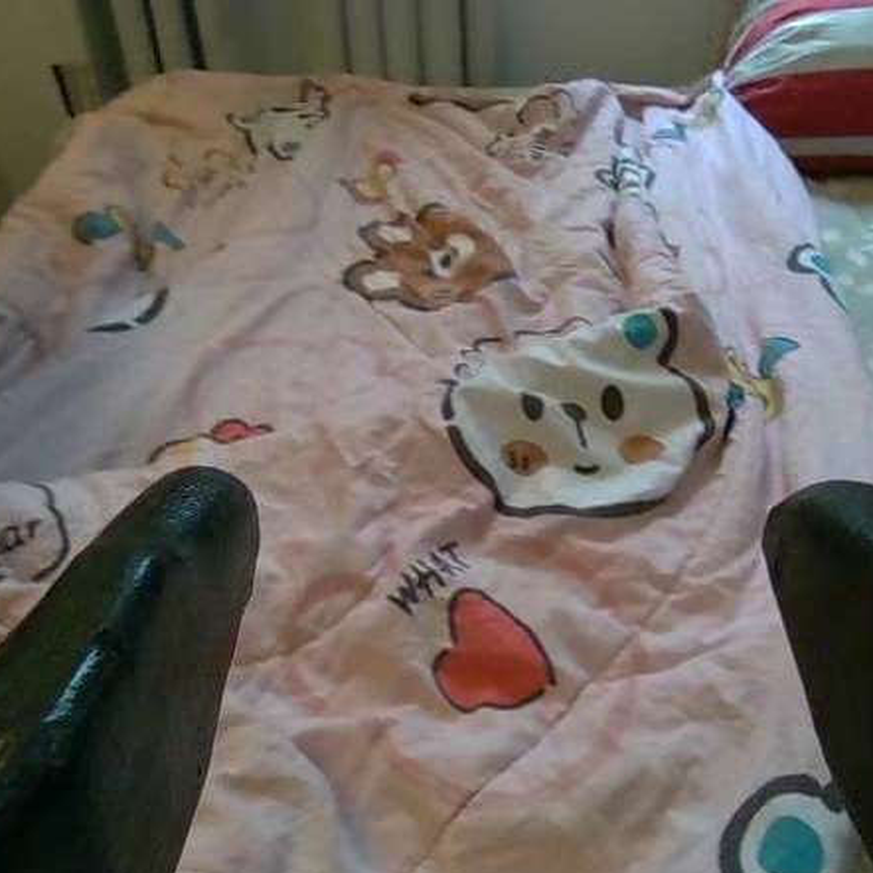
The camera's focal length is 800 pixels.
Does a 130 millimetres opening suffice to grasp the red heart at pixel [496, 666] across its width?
Yes
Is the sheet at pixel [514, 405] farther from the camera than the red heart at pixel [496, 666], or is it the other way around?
The sheet
